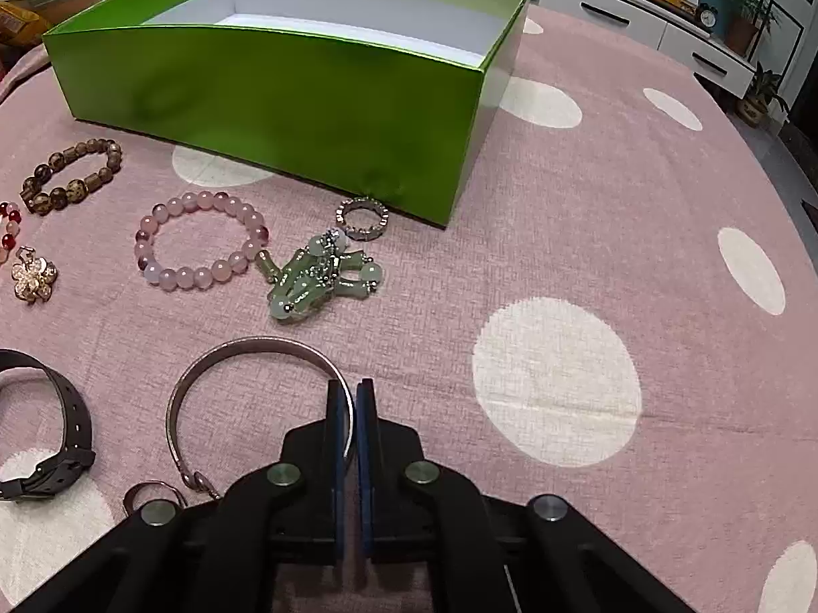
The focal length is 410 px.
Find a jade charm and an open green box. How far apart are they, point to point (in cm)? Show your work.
Jade charm: at (318, 281), depth ≈ 14.5 cm
Open green box: at (291, 53), depth ≈ 13.4 cm
Offset in the image plane ≈ 8.5 cm
Depth offset = 14.5 − 13.4 = 1.1 cm
Distance = √(offset in the image plane² + depth offset²) = √(8.5² + 1.1²) = 8.6 cm
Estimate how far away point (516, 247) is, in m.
0.168
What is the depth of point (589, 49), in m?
0.331
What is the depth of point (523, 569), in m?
0.060
